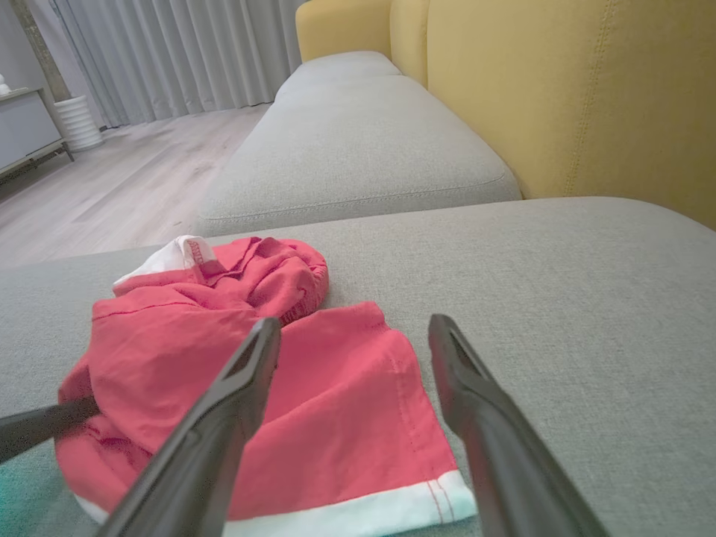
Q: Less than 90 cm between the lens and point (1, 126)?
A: No.
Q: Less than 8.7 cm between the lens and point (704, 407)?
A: No.
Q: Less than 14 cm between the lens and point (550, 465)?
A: Yes.
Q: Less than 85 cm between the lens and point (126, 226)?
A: No.
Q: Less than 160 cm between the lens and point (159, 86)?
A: No.
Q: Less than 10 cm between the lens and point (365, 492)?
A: No.
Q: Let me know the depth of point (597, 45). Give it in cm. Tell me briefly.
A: Point (597, 45) sits 46.5 cm from the camera.
